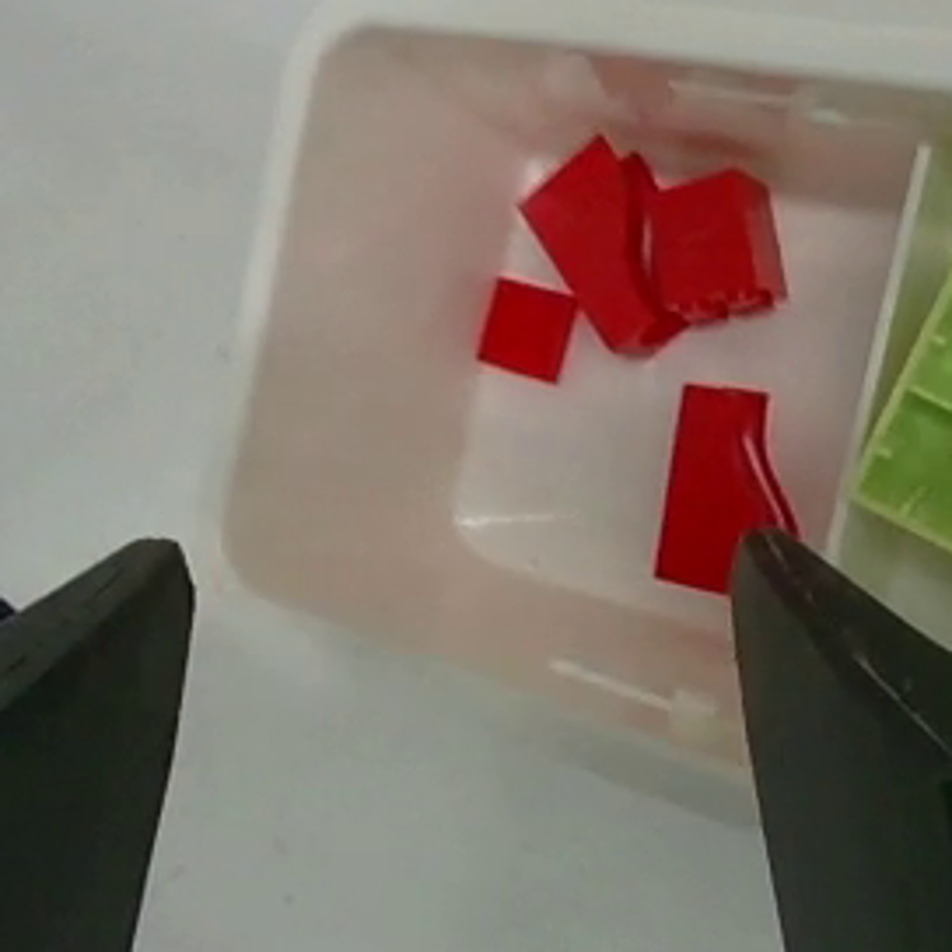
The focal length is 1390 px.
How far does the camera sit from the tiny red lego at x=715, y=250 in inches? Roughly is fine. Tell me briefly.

Depth: 9 in.

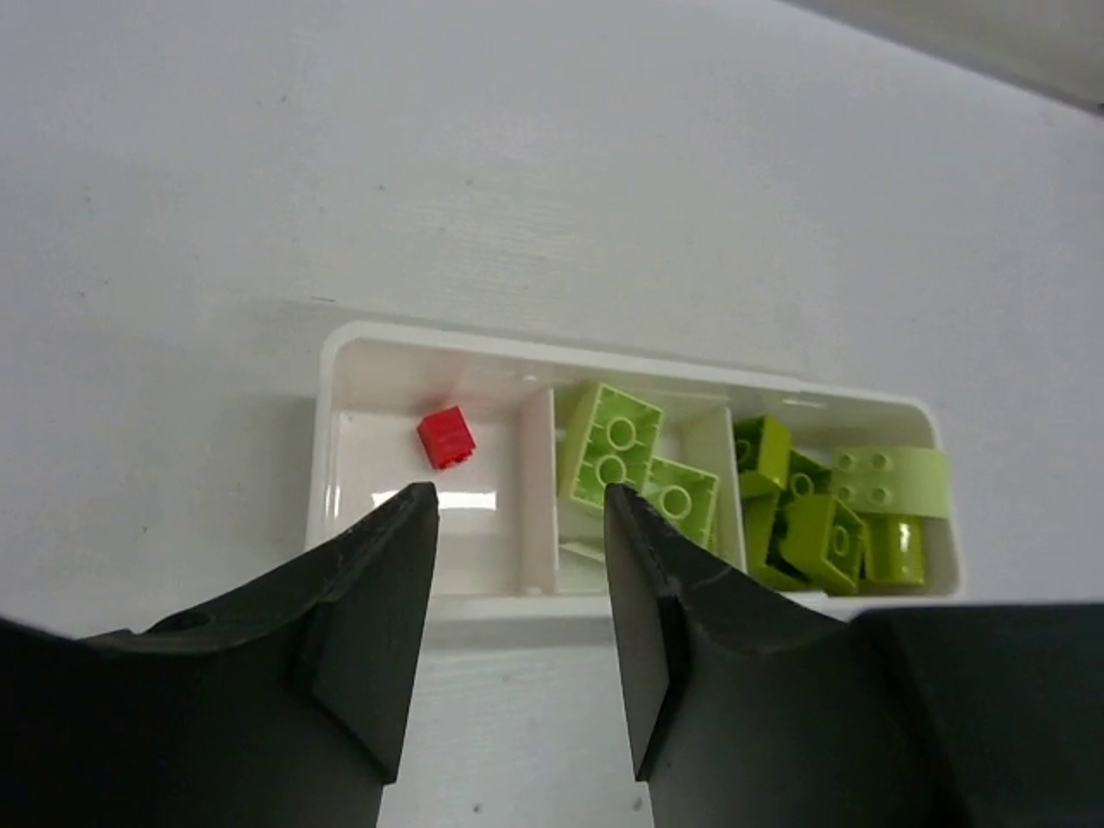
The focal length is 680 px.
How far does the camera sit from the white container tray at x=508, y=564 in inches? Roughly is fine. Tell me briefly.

Depth: 11 in.

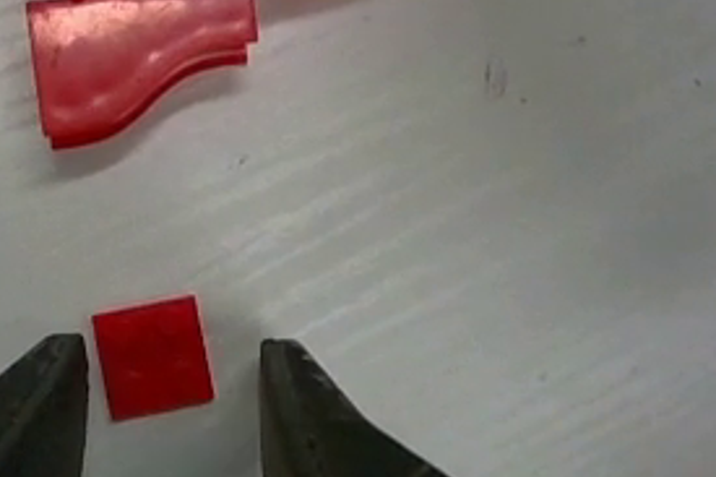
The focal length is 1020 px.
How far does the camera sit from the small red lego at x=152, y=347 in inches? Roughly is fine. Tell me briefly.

Depth: 6 in.

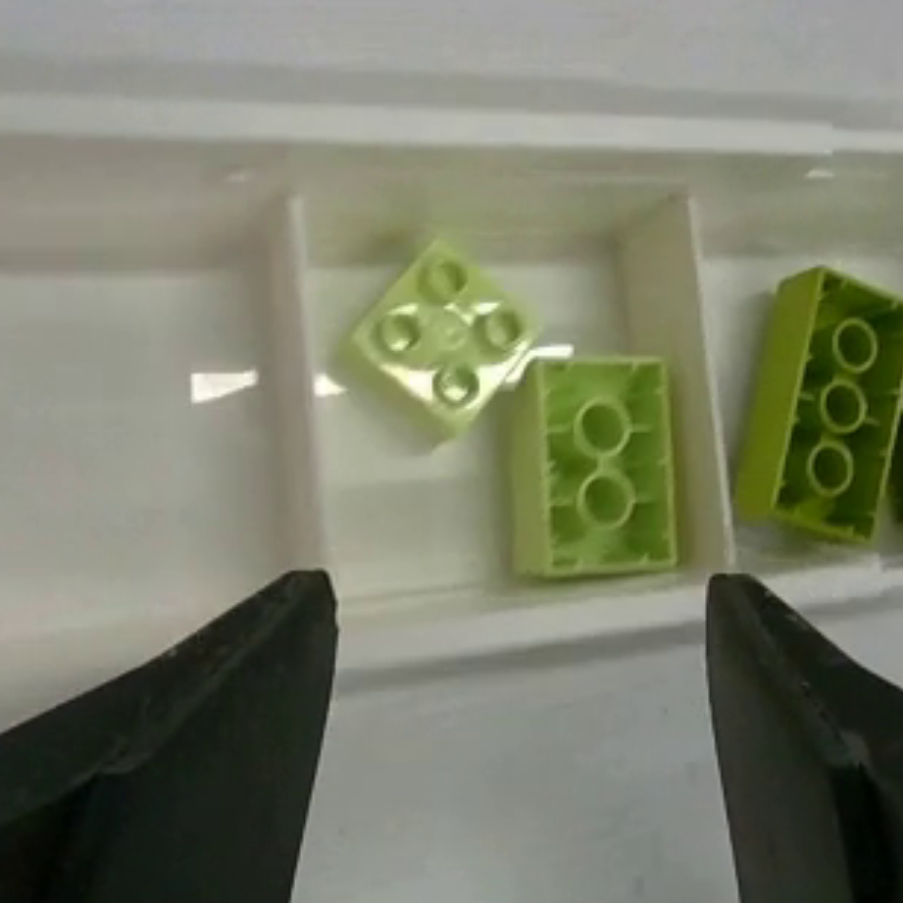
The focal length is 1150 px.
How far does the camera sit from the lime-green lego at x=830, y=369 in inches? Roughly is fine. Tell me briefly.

Depth: 11 in.

